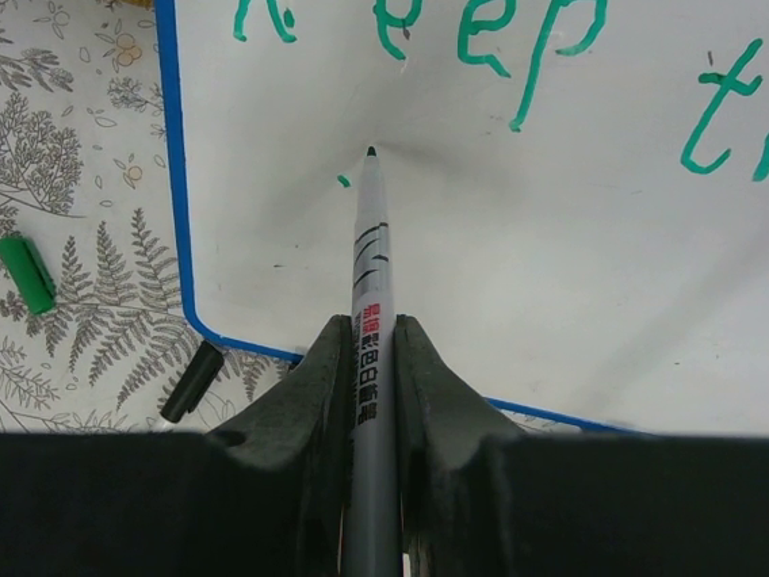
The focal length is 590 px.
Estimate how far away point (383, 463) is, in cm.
10.0
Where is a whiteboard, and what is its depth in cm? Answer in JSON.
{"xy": [651, 286], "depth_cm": 21.3}
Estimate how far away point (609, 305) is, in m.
0.223
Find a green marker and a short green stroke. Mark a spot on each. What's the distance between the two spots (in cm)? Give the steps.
Green marker: at (18, 252), depth ≈ 29.1 cm
Short green stroke: at (389, 20), depth ≈ 16.3 cm
Difference in the image plane ≈ 19.3 cm
Depth difference = 29.1 − 16.3 = 12.8 cm
Total distance = √(difference in the image plane² + depth difference²) = √(19.3² + 12.8²) = 23.2 cm
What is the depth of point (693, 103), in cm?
16.5
